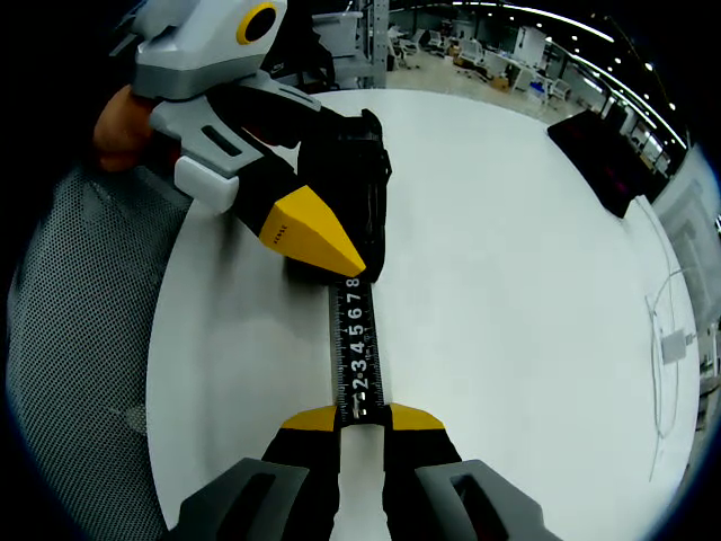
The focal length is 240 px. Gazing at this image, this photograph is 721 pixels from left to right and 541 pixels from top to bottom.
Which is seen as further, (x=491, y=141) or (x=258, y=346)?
(x=491, y=141)

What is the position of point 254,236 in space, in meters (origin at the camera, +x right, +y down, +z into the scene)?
(-0.091, -0.042, 0.183)

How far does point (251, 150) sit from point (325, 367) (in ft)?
0.42

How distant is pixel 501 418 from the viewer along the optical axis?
0.12m

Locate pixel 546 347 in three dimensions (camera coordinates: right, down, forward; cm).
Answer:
(13.9, 4.7, 13.6)

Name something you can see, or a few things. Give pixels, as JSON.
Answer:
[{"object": "grey mesh chair", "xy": [80, 338]}]

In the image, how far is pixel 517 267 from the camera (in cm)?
16.4

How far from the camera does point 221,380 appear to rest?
0.432 ft

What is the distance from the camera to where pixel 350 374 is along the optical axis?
11.2 centimetres

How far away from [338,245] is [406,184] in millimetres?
129

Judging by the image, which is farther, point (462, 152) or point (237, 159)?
point (462, 152)

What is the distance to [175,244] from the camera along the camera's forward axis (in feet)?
0.61

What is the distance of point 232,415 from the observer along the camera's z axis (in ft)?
0.40

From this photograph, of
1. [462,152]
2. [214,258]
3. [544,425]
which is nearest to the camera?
[544,425]

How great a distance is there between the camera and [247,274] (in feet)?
0.55

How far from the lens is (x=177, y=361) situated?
0.443 ft

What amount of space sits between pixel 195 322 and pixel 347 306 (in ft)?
0.40

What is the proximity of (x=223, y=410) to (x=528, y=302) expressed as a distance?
0.23 m
